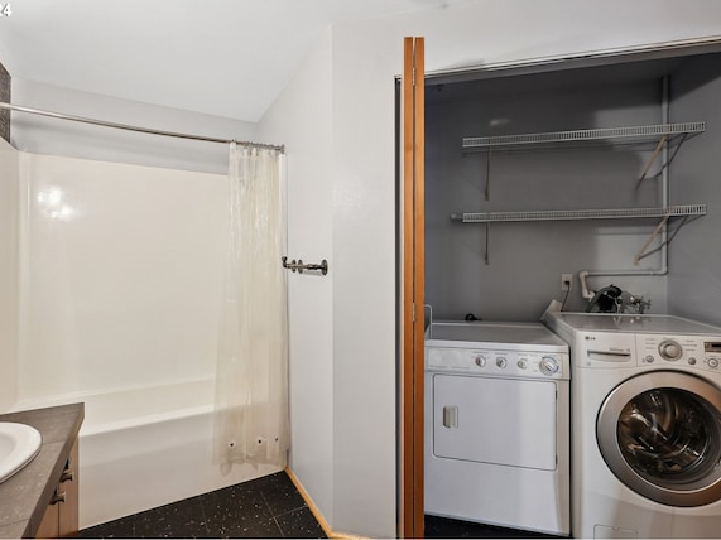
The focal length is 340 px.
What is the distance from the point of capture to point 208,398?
2.45 meters

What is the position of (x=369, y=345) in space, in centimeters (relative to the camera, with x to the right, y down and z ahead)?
(4, 34, 153)

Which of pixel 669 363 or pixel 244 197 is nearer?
pixel 669 363

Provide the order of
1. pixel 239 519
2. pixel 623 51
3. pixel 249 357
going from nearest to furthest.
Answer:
1. pixel 623 51
2. pixel 239 519
3. pixel 249 357

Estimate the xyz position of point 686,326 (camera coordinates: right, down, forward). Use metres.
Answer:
(1.58, 0.27, 1.64)

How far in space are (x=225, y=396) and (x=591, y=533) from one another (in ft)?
6.36

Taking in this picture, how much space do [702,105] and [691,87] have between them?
177 mm

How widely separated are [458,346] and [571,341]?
522 mm

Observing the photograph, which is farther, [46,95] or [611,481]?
[46,95]

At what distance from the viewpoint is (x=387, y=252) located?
1505 mm

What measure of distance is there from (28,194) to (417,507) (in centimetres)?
268

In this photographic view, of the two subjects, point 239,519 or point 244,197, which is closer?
point 239,519

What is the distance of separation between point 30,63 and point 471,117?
263 centimetres

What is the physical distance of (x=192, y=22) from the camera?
154cm

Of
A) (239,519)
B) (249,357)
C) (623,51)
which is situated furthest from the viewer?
(249,357)

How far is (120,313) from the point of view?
228 cm

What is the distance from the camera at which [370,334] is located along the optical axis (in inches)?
60.1

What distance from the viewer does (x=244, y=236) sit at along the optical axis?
6.78 feet

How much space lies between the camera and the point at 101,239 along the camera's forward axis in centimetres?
223

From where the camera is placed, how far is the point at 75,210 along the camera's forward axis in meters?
2.15

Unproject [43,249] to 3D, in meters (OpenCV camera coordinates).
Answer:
(-1.95, -0.13, 2.07)

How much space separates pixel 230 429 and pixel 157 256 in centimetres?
130

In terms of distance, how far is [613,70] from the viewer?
2.03m
